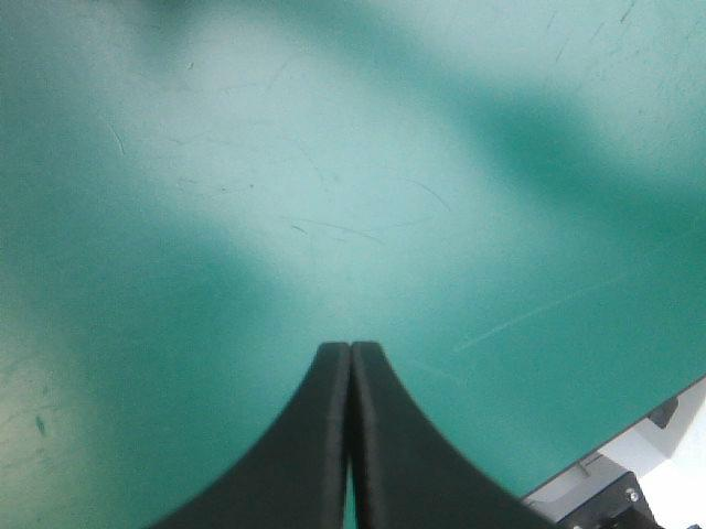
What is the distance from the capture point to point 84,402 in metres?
0.26

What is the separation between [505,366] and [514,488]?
0.230ft

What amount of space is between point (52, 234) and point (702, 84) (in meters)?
0.38

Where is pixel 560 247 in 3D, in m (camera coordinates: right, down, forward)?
(0.125, 0.006, 0.323)

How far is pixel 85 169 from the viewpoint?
0.26 metres

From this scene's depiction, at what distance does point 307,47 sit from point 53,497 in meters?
0.25

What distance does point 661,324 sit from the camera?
1.115 feet

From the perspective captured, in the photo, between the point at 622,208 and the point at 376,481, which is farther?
the point at 622,208

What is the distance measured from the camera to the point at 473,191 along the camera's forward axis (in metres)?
0.31

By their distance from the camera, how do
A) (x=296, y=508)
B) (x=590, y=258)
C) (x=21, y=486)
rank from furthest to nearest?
(x=590, y=258), (x=21, y=486), (x=296, y=508)

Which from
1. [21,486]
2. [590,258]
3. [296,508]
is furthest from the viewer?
[590,258]

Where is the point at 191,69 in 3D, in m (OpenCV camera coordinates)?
(-0.077, -0.083, 0.270)

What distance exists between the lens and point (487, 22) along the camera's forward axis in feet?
1.02

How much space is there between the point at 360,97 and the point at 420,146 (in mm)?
43

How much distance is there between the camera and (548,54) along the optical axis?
1.050 feet

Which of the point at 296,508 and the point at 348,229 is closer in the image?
the point at 296,508

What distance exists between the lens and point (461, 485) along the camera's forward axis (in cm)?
6.7

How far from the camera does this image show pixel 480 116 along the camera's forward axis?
31.0 cm

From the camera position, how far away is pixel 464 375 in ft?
1.01

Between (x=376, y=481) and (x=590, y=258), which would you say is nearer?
(x=376, y=481)

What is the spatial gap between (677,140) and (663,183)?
0.03 m

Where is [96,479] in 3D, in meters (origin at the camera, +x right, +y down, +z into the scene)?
(-0.120, 0.116, 0.262)

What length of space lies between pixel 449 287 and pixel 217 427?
143 mm
